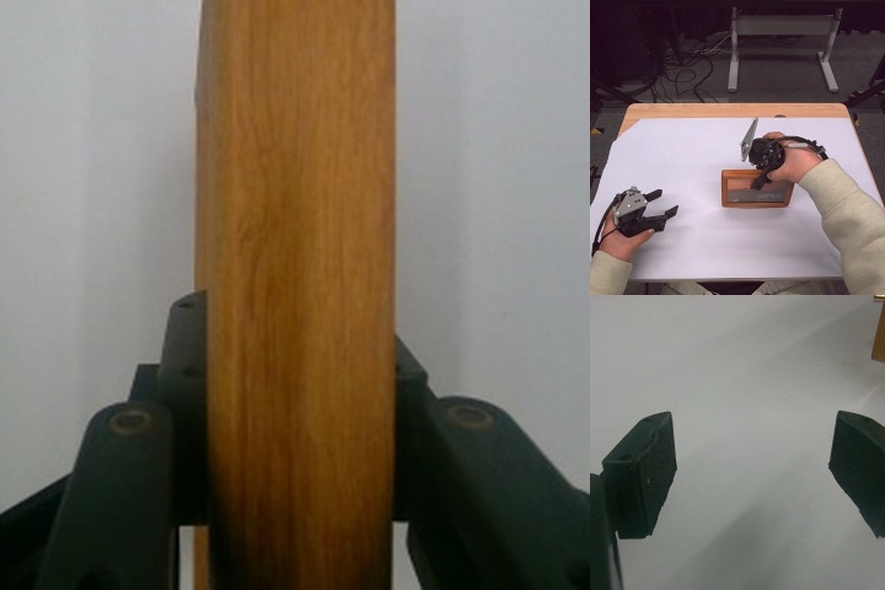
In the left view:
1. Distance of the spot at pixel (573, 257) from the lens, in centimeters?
around 20.5 cm
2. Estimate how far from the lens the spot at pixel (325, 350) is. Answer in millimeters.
around 70 mm
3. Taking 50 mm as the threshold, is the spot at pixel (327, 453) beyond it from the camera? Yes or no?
yes
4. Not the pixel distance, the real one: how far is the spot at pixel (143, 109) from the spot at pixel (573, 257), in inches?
around 6.6 in
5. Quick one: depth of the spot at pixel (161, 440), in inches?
around 2.7 in
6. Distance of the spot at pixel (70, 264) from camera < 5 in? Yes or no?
no
